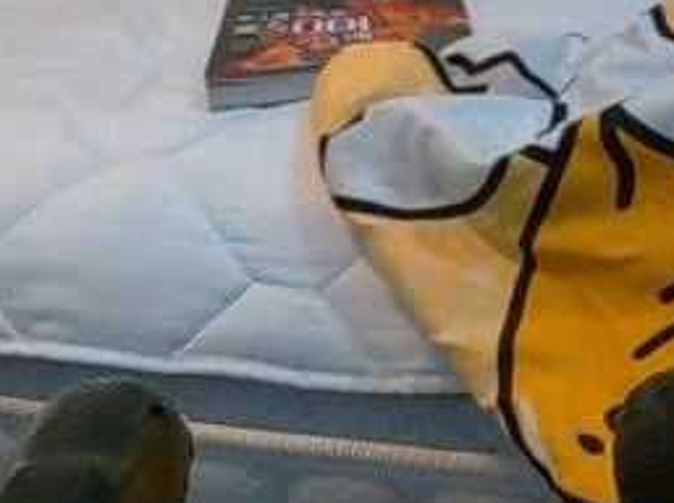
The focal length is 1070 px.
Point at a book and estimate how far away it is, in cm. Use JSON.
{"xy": [292, 11], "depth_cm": 62.1}
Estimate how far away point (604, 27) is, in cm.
55.4
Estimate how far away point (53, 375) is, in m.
0.52
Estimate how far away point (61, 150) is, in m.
0.56
